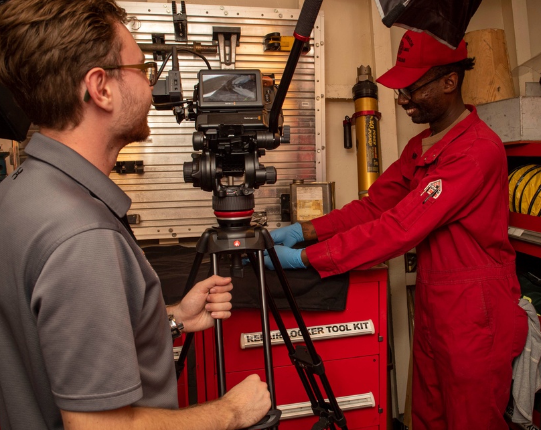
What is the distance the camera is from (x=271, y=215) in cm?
245

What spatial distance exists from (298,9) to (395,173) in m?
1.08

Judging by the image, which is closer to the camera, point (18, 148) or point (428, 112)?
point (428, 112)

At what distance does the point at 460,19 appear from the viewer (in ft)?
4.11

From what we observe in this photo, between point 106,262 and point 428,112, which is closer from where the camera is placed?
point 106,262

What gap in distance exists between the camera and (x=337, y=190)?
8.91ft

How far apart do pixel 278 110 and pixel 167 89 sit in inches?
11.8

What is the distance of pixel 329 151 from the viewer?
8.79 feet

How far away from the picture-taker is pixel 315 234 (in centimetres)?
199

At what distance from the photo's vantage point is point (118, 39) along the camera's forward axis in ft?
2.82

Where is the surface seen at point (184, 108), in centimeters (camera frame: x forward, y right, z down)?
(134, -26, -32)

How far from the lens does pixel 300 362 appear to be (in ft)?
4.58

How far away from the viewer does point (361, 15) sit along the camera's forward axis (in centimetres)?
267

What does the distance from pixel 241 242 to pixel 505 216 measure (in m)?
1.08

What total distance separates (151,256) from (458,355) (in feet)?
4.50

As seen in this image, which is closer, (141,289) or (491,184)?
(141,289)

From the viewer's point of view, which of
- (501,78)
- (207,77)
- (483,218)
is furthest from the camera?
(501,78)

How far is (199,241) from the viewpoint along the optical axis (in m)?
1.29

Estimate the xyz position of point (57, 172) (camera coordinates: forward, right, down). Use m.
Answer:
(0.77, -0.36, -0.07)

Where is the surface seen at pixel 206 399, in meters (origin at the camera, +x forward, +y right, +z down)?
(1.66, -0.23, 0.67)

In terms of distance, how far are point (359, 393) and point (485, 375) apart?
47 cm

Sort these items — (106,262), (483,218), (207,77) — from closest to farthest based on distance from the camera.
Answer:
(106,262) → (207,77) → (483,218)

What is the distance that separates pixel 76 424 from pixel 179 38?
199 centimetres
